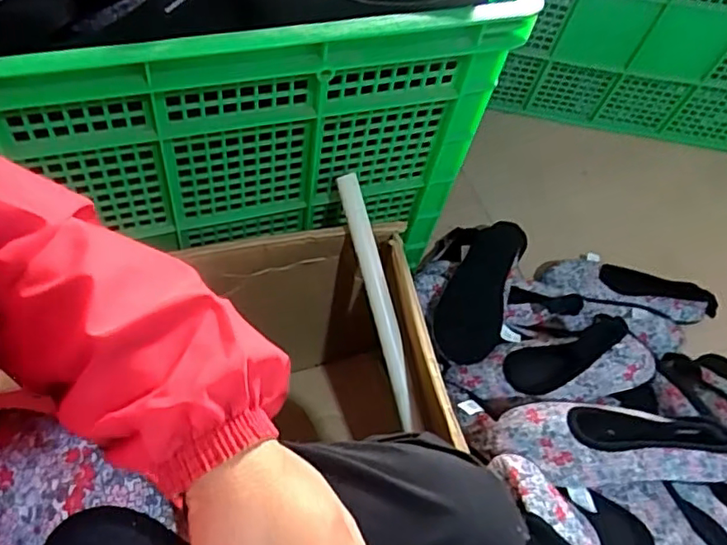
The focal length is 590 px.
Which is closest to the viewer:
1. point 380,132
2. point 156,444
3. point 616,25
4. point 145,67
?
point 156,444

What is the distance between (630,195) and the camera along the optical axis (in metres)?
1.238

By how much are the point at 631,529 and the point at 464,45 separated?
0.535 m

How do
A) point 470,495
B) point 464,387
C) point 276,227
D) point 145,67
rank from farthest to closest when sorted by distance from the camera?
1. point 464,387
2. point 276,227
3. point 145,67
4. point 470,495

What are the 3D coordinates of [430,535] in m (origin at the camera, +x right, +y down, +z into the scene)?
(0.039, 0.160, 0.370)

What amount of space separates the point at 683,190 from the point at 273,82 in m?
0.970

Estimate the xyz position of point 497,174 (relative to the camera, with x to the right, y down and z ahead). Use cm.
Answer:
(25.7, -19.4, 120.5)

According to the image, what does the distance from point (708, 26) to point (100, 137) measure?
3.573ft

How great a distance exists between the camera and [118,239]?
0.350 m

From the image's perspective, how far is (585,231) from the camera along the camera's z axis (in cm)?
123.2

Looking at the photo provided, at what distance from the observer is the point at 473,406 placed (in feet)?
2.436

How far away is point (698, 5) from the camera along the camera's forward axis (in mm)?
1099

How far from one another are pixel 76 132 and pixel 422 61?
337 mm

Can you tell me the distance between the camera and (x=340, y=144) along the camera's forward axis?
652mm

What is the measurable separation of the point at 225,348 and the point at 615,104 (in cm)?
120.4

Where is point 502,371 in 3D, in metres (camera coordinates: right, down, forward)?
(0.182, 0.132, 0.820)

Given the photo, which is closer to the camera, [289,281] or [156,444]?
[156,444]

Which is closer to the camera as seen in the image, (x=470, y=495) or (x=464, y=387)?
(x=470, y=495)

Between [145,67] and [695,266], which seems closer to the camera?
[145,67]

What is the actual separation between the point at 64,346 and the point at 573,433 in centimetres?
57.0

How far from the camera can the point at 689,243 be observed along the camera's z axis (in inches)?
48.13

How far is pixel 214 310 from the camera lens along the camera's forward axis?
0.302 meters

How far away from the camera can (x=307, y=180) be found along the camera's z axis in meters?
0.681
